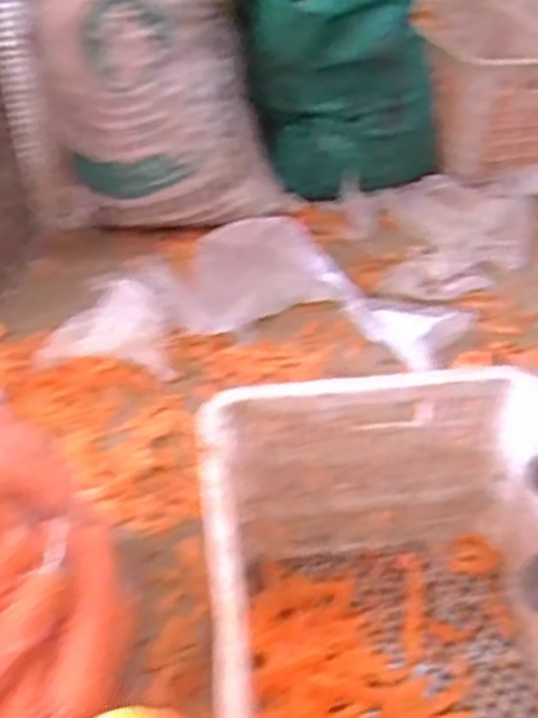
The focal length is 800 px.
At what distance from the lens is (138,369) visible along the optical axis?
1.23 metres

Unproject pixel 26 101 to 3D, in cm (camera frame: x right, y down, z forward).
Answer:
(-41.7, -45.0, 147.5)

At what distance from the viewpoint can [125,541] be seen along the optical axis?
3.388 feet

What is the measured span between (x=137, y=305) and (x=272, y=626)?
58.3cm

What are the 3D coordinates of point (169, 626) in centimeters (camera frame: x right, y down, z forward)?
(-10.9, 30.3, 91.9)

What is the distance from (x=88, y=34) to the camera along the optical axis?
1356 millimetres

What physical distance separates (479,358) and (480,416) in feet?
1.42

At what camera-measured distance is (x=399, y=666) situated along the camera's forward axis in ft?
2.78

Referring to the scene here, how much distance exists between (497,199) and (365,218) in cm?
31.3

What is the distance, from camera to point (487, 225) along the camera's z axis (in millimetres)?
1646

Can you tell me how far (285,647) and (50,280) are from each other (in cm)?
87.0

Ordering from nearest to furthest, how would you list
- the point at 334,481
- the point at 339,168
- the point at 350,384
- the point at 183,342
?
the point at 350,384 < the point at 334,481 < the point at 183,342 < the point at 339,168

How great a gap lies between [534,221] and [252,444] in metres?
1.14

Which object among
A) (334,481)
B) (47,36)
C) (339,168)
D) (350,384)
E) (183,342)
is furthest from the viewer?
(339,168)

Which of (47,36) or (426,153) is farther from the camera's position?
(426,153)

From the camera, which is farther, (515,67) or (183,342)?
(515,67)

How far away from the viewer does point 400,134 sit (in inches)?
63.88

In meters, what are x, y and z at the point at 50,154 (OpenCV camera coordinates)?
(-0.386, -0.368, 1.512)

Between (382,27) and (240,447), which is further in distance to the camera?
(382,27)

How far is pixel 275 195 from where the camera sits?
1.62m

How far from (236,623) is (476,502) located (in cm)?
42.5

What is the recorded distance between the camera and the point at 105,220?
61.62 inches

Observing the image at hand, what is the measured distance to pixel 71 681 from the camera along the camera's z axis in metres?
0.76
